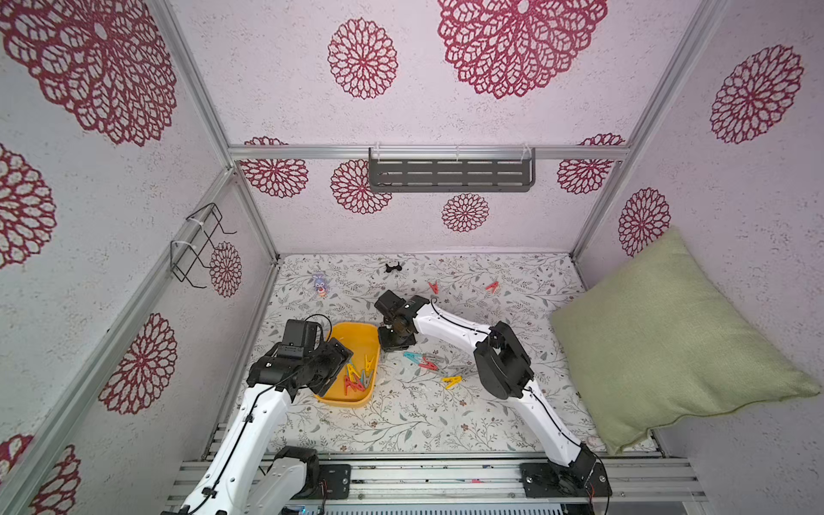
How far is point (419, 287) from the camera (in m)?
1.144
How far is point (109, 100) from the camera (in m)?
0.589
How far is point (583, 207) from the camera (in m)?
1.134
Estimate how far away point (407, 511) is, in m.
0.723
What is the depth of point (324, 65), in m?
0.795
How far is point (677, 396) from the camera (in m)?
0.666
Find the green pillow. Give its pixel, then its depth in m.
(657, 336), 0.707 m
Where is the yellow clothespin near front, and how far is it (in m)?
(451, 381), 0.913 m
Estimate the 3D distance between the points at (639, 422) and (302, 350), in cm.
75.4
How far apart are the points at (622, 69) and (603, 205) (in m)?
0.407
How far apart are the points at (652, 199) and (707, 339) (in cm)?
44.9
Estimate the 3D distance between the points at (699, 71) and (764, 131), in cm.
25.8
